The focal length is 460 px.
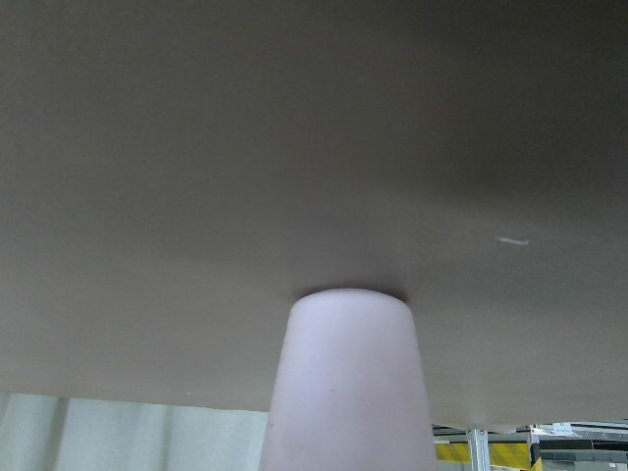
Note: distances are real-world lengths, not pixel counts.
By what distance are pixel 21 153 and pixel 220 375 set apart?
15.19 inches

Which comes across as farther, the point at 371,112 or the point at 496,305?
the point at 496,305

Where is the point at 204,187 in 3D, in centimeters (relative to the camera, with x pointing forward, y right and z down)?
(13.1, -3.2, -1.4)

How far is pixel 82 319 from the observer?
0.927ft

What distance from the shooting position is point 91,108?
10.3 cm

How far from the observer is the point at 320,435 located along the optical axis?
161 millimetres

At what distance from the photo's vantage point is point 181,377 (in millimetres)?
501

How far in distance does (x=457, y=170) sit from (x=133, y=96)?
7.9 centimetres

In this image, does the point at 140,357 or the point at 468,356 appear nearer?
the point at 468,356

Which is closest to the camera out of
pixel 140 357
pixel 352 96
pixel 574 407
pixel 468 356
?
pixel 352 96

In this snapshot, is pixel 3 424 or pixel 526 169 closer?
pixel 526 169

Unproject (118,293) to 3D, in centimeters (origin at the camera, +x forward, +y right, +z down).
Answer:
(22.9, -9.8, 2.8)

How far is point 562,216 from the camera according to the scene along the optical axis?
0.441 feet

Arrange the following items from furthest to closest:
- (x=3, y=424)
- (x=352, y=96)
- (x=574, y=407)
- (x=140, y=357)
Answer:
1. (x=3, y=424)
2. (x=574, y=407)
3. (x=140, y=357)
4. (x=352, y=96)

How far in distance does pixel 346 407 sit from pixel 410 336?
4.8 cm

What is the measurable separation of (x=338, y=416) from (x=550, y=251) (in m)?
0.094

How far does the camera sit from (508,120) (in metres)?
0.098

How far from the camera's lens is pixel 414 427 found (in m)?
0.169

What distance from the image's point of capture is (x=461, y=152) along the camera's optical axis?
0.359ft

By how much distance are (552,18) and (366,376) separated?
13.5 centimetres

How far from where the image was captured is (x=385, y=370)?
0.583 ft

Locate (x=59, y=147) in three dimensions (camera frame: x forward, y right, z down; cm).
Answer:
(11.7, -6.5, -2.3)

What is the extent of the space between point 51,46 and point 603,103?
110mm
